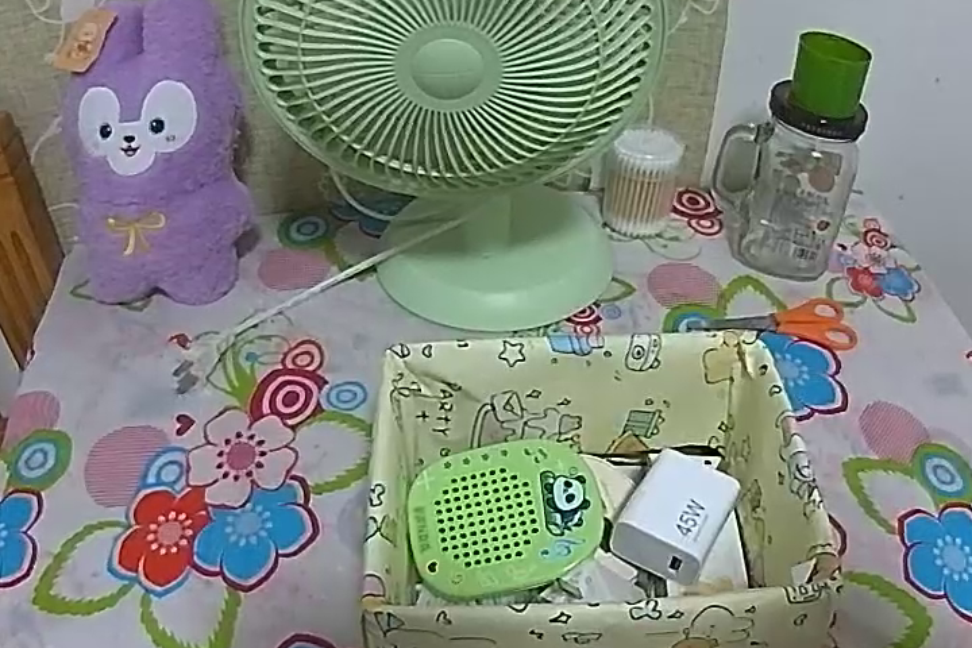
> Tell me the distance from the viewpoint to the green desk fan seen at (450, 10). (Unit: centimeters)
It's about 35.3 centimeters away.
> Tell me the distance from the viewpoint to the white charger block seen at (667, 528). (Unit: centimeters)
It's about 39.3 centimeters away.
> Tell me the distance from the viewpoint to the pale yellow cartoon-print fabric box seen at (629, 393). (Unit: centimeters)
It's about 43.5 centimeters away.
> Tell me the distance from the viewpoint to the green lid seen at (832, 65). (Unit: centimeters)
It's about 48.2 centimeters away.
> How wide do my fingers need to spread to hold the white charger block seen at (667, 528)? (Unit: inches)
1.9 inches
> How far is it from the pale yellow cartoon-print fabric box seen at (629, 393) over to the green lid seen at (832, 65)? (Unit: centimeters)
I'd say 28.1 centimeters.
